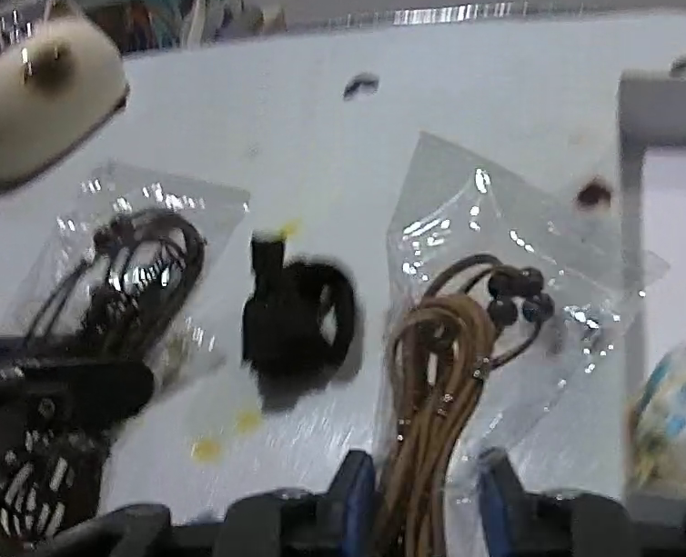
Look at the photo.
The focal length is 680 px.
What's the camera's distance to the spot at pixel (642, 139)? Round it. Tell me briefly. Looking through the camera, the spot at pixel (642, 139) is about 39 cm away.
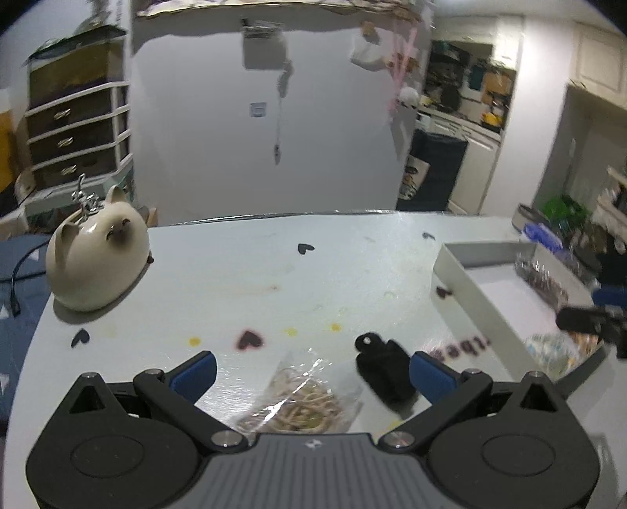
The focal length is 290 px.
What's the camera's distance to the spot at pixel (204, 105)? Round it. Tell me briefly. Looking through the camera, the spot at pixel (204, 105) is about 83 cm away.
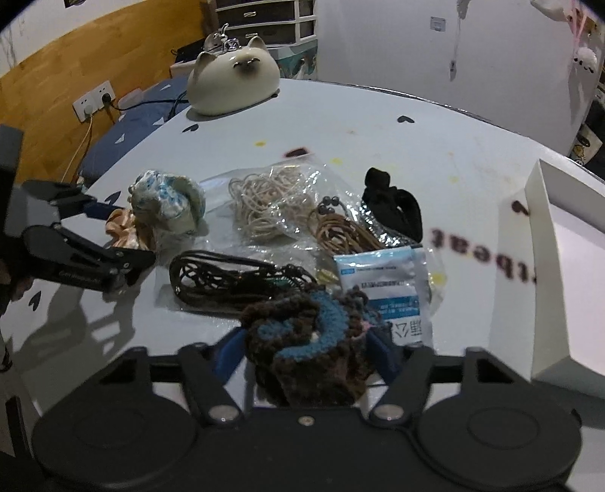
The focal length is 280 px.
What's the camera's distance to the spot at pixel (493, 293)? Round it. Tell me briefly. Looking through the camera, the spot at pixel (493, 293) is about 21 cm away.
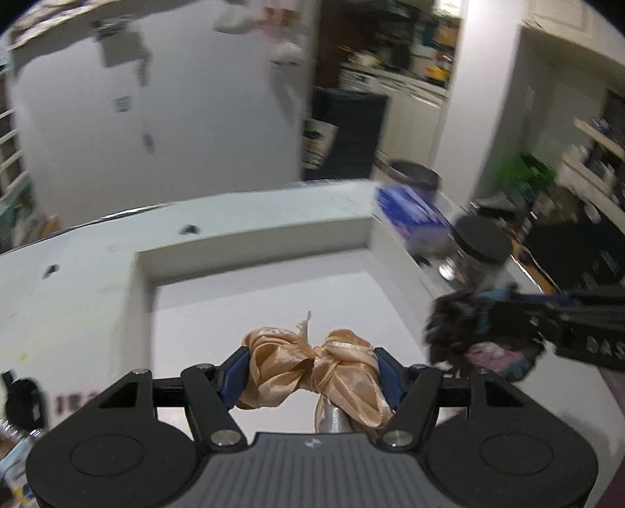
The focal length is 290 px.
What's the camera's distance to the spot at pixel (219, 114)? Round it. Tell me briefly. Looking through the camera, the spot at pixel (219, 114) is about 88 cm away.
